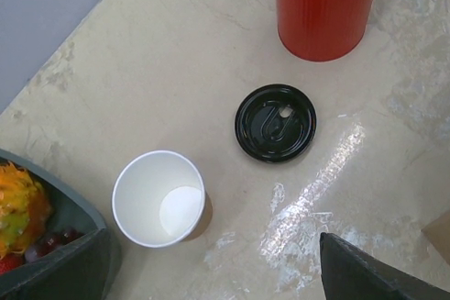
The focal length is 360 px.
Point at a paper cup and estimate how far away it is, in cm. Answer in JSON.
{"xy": [159, 198], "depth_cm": 39.8}
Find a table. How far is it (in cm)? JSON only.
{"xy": [163, 49], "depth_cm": 46.7}
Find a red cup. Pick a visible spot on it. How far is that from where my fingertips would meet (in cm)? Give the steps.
Where the fingertips would meet: at (213, 239), depth ≈ 14.8 cm
Red cup: at (326, 3), depth ≈ 33.2 cm
Ahead = object depth - fingertip depth = 33.2 - 14.8 = 18.4 cm
Right of the fingertips ≈ 9.6 cm
Down from the fingertips ≈ -19.0 cm
Distance = √(ahead² + right² + down²) = √(18.4² + 9.6² + (-19.0)²) = 28.1 cm
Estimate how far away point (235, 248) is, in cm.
38.9
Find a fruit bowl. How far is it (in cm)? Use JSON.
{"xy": [58, 183], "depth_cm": 37.3}
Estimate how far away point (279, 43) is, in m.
0.44
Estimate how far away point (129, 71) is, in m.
0.47
